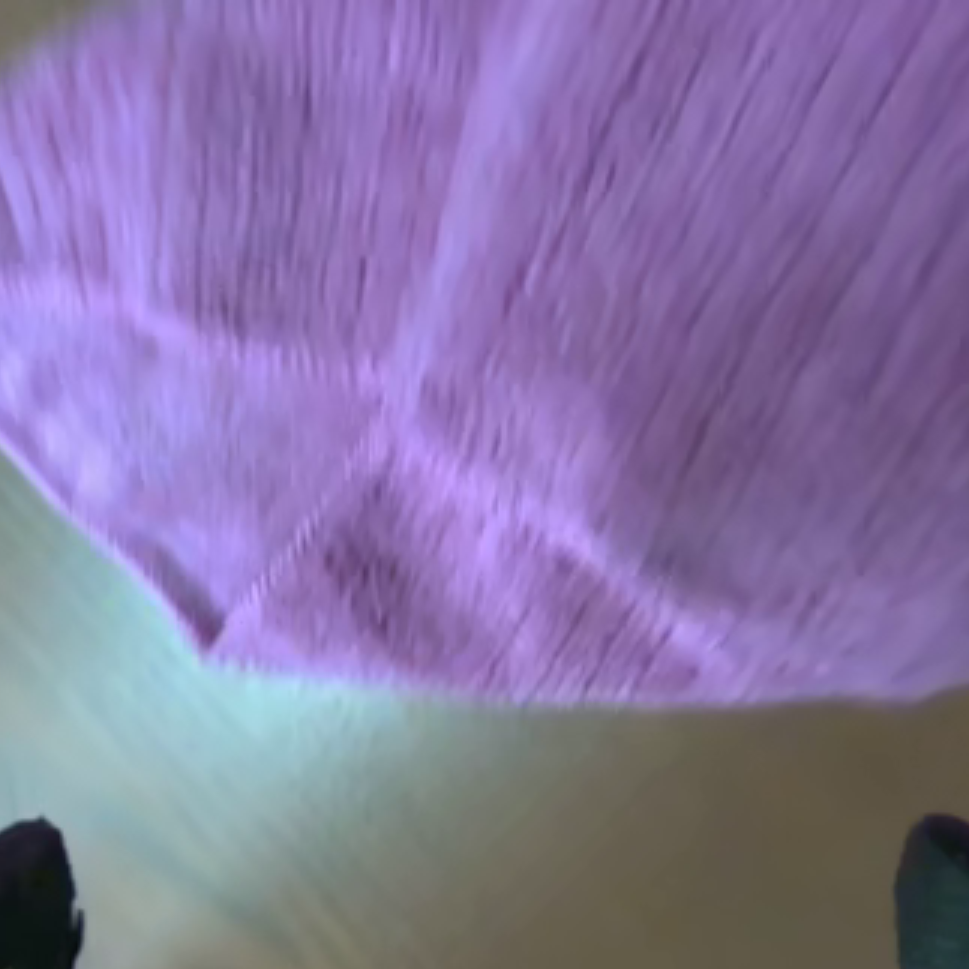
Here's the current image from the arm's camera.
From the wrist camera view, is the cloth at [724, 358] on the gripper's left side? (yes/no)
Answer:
No.
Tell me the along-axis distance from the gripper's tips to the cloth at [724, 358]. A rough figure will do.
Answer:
It's 8 cm.
